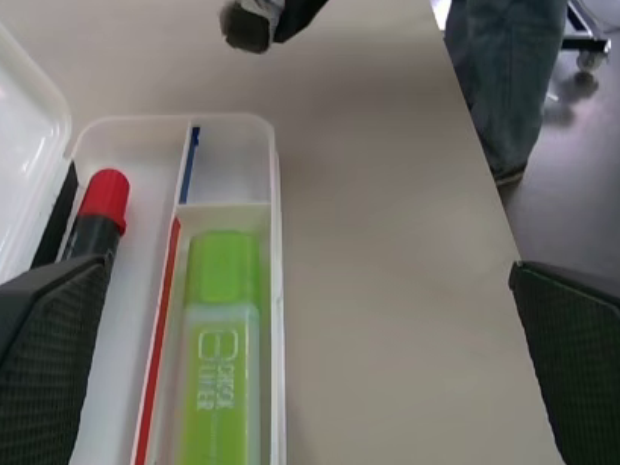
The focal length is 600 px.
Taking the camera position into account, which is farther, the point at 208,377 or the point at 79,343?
the point at 208,377

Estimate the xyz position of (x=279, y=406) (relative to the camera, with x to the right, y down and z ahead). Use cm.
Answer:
(-0.9, 5.3, 18.1)

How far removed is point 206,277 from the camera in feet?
0.665

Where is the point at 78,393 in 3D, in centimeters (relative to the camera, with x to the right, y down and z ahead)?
(-3.3, 2.3, 8.4)

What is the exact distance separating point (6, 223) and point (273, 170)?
10.1cm

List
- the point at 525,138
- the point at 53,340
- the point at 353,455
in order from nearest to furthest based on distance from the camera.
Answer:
the point at 53,340 < the point at 353,455 < the point at 525,138

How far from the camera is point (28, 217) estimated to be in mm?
211

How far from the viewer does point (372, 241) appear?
0.776 ft

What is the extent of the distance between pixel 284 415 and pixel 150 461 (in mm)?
40

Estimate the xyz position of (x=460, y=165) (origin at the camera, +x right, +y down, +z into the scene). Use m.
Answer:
(0.066, -0.029, 0.271)

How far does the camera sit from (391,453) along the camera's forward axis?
0.570ft

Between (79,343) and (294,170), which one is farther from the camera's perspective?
(294,170)

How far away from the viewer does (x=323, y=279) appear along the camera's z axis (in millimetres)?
222

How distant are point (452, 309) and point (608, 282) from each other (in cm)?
12.8

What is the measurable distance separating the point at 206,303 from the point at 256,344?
0.84 inches

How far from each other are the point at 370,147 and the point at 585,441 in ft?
0.684

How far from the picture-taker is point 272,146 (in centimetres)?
25.8

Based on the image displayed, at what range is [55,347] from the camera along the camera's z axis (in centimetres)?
7.4

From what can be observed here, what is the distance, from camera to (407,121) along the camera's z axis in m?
0.295

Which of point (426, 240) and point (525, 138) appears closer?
point (426, 240)

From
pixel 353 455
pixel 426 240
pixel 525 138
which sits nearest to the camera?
pixel 353 455

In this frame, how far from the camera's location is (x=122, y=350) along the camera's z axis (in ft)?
0.644

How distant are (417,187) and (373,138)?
38 millimetres
